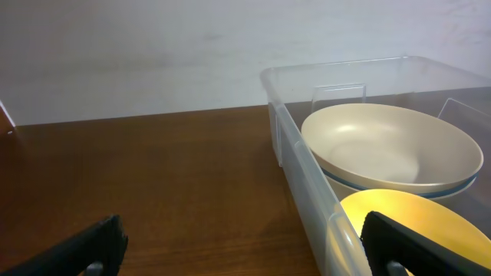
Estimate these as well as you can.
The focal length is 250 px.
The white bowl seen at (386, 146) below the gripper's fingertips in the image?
No.
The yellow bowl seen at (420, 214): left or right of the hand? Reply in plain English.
To center on the yellow bowl seen at (420, 214), the arm must translate right.
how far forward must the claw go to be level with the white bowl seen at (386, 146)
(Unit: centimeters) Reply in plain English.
The along-axis distance from the fingertips to the white bowl seen at (386, 146) works out to 26.8 centimeters.
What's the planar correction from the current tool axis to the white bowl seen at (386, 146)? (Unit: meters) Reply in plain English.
Aligning the claw with the white bowl seen at (386, 146) in the gripper frame takes 0.216 meters right and 0.107 meters down.
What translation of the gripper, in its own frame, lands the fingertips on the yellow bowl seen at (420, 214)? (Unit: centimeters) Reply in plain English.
Measured from the fingertips in the end effector's frame, the yellow bowl seen at (420, 214) lies 16.4 centimeters right, 9.4 centimeters down and 10.7 centimeters forward.
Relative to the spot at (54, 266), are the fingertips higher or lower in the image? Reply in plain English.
The fingertips are higher in the image.
